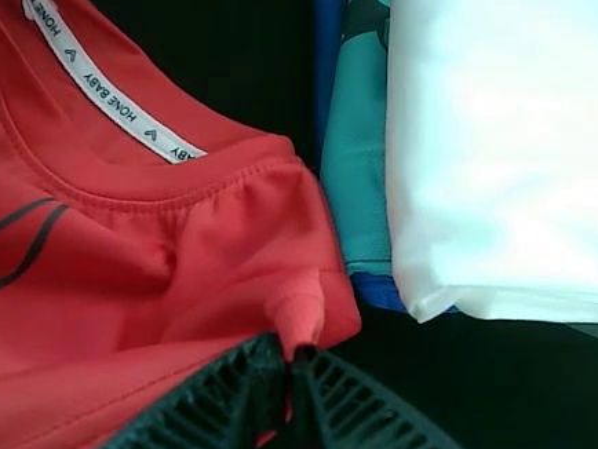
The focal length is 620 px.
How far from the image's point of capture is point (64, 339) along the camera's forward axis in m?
0.207

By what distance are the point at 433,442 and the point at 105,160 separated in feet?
0.574

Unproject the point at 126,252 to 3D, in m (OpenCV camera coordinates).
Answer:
(-0.057, 0.009, 0.209)

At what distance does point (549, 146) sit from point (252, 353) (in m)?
0.111

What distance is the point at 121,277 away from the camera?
20.9 centimetres

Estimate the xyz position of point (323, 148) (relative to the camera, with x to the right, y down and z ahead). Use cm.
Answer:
(0.9, -2.9, 23.9)

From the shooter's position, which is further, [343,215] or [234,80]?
[234,80]

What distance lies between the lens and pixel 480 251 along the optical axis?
16.5 centimetres

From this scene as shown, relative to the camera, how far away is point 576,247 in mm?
170

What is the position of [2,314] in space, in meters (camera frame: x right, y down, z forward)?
(-0.097, 0.029, 0.206)

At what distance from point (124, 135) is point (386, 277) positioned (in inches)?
4.40

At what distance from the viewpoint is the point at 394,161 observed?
183 mm

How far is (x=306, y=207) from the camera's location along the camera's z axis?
0.684 feet

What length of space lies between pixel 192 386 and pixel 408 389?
0.133 m

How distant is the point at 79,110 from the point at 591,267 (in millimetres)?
187

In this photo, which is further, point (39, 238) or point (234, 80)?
point (234, 80)

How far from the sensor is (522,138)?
7.15 inches

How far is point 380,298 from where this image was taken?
225mm

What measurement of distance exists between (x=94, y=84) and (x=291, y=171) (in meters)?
0.089

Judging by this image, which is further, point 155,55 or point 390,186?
point 155,55

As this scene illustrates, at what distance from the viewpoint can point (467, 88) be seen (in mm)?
186
